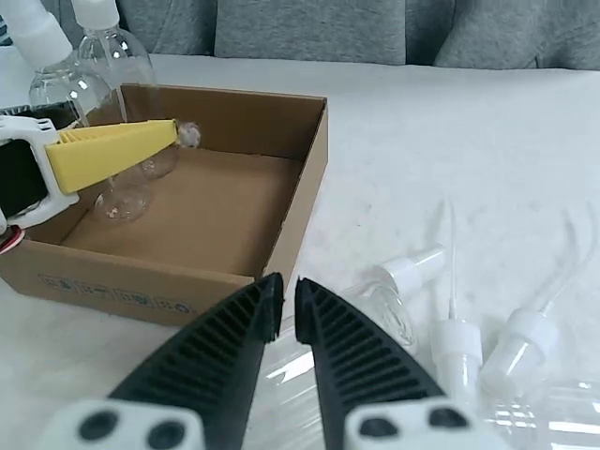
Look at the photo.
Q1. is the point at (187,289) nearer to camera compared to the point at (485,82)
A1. Yes.

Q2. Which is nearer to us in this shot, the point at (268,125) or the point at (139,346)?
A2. The point at (139,346).

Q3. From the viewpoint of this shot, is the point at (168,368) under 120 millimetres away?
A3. Yes.

